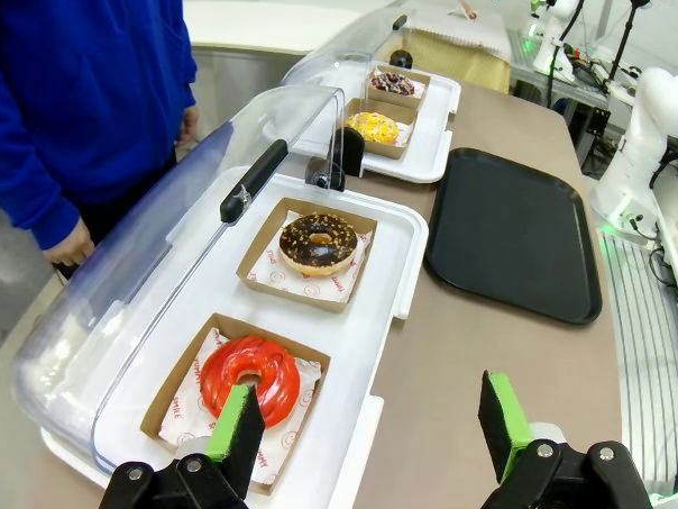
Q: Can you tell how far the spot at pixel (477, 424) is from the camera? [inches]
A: ~14.7 in
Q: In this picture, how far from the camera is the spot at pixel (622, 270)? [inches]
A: ~29.5 in
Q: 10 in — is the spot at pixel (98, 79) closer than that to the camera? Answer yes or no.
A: No
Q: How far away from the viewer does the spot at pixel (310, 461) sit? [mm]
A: ~332 mm
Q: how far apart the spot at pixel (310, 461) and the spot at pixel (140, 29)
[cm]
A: ~59.1 cm
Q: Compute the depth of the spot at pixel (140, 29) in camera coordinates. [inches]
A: ~18.8 in
